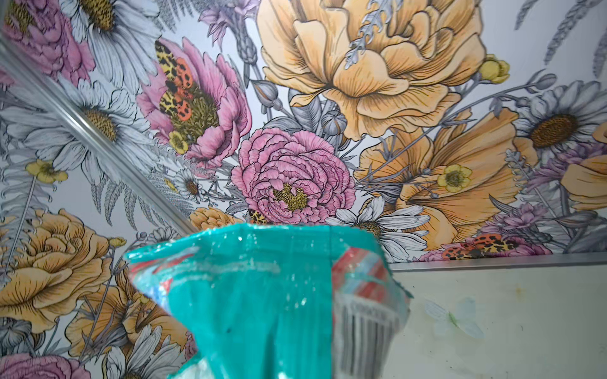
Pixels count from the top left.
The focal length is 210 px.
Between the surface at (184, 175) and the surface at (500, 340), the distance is 86 centimetres.
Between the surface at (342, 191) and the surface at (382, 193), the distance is 9 centimetres.
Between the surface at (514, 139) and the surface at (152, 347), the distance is 104 centimetres.
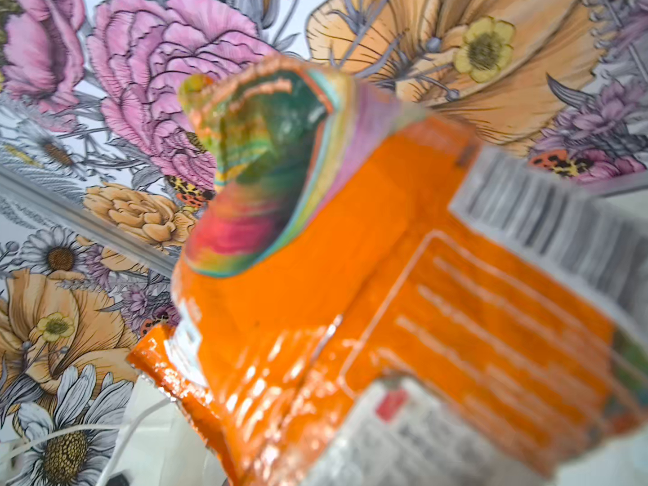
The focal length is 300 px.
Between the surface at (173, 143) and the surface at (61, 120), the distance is 18 centimetres.
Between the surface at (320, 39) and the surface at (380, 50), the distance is 7 centimetres.
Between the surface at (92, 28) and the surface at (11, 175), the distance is 46 centimetres.
